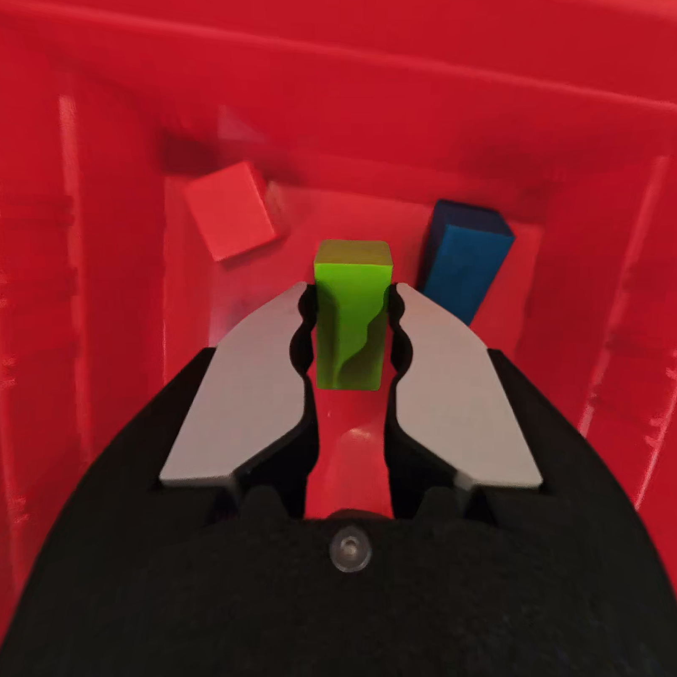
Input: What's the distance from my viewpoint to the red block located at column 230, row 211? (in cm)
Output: approx. 13.3 cm
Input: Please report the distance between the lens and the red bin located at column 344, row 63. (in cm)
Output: approx. 8.2 cm
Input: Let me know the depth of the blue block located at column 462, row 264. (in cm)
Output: approx. 14.9 cm
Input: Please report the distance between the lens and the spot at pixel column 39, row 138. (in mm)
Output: approx. 98 mm
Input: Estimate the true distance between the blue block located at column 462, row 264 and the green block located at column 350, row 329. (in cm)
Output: approx. 6.1 cm
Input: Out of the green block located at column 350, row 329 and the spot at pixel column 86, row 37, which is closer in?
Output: the spot at pixel column 86, row 37
